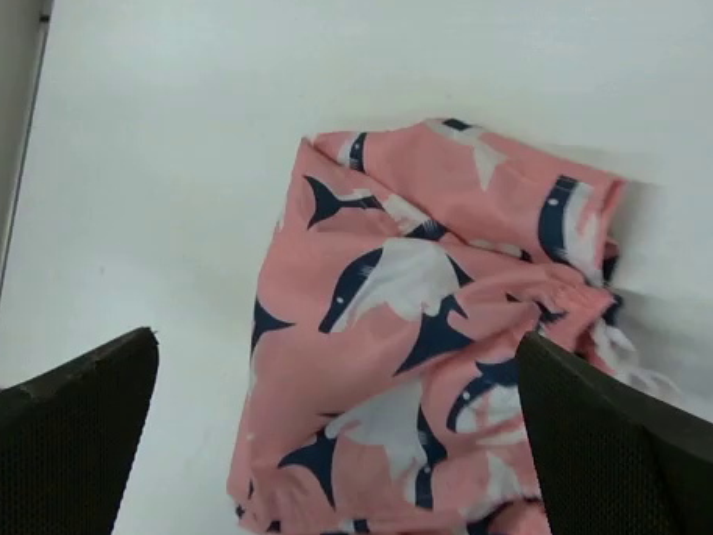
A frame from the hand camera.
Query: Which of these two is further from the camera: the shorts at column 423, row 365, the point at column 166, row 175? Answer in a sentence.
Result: Of the shorts at column 423, row 365 and the point at column 166, row 175, the camera is farther from the point at column 166, row 175.
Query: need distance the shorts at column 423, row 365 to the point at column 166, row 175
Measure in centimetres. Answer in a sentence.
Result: A straight line from the shorts at column 423, row 365 to the point at column 166, row 175 would be 30 centimetres long.
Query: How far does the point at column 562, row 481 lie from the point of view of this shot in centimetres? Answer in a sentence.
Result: The estimated depth of the point at column 562, row 481 from the camera is 12 centimetres.
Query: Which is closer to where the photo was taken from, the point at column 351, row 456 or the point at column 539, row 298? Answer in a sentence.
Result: Measured from the camera, the closer of the point at column 351, row 456 and the point at column 539, row 298 is the point at column 539, row 298.
